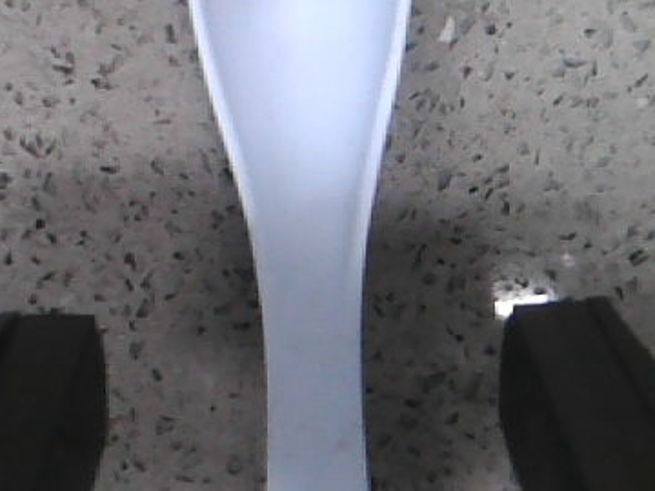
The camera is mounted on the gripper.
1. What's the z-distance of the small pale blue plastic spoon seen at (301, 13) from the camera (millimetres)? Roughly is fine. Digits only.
142
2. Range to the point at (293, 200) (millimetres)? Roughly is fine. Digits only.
145
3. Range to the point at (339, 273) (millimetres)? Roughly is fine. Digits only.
145
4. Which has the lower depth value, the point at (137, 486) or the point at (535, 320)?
point at (535, 320)
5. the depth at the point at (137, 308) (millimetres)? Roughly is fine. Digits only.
159
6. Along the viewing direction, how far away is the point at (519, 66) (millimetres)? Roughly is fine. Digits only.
160
